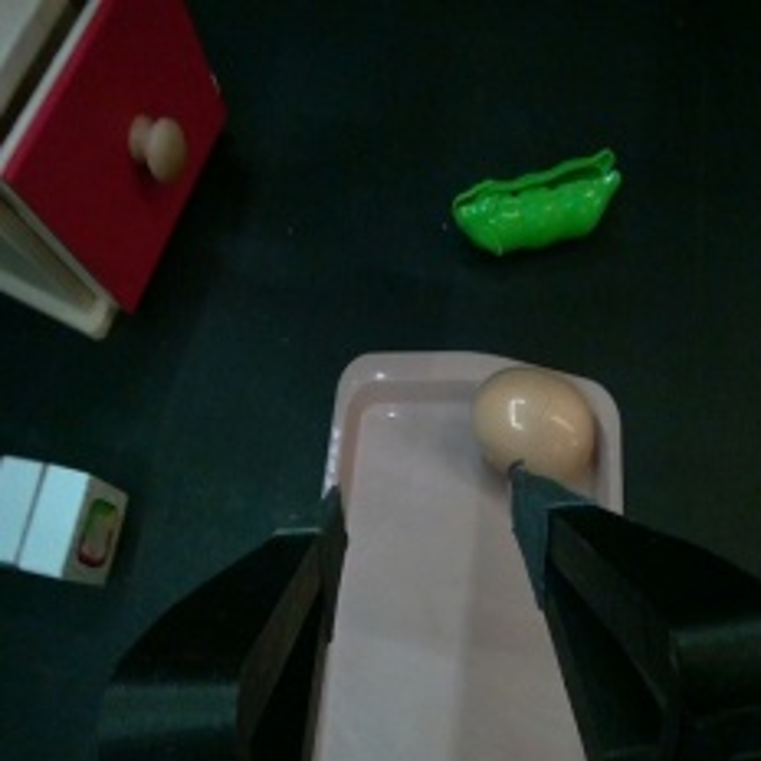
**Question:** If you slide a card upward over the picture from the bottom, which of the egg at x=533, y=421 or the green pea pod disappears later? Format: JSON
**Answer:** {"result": "the green pea pod"}

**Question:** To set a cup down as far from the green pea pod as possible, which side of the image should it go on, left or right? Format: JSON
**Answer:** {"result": "left"}

